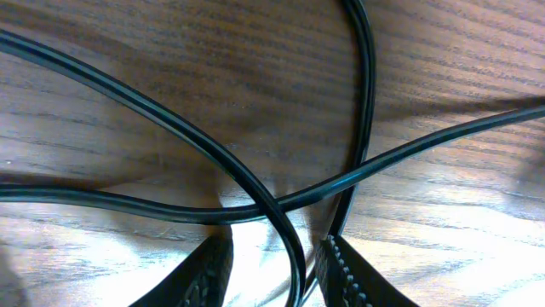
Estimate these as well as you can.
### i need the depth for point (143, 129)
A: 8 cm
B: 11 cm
A

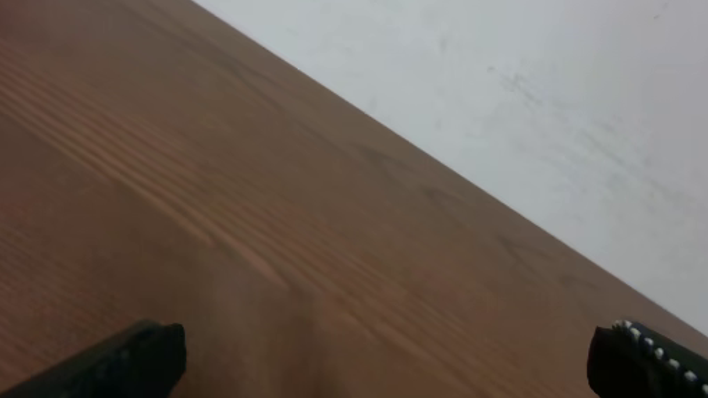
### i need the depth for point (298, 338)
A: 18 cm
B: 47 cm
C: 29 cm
C

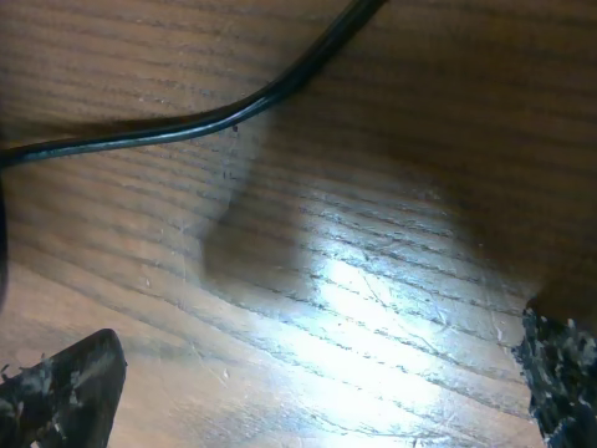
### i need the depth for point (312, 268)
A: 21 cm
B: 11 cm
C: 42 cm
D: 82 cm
B

